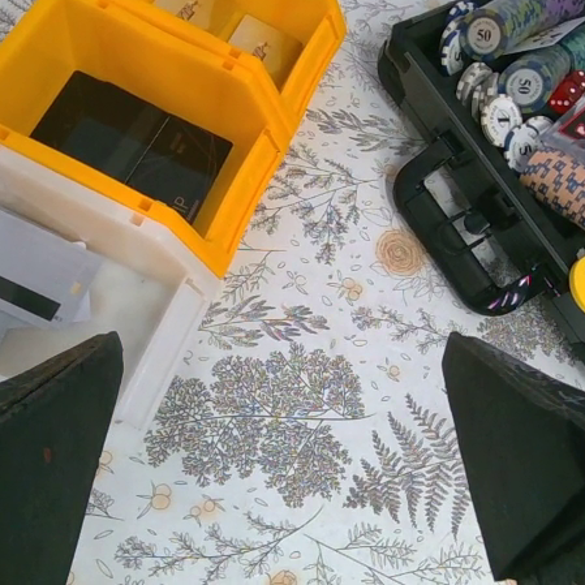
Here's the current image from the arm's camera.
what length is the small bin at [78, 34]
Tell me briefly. 18.2 centimeters end to end.
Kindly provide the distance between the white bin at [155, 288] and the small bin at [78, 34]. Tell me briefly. About 18.1 centimeters.
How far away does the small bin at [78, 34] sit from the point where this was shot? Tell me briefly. Around 37.9 centimeters.
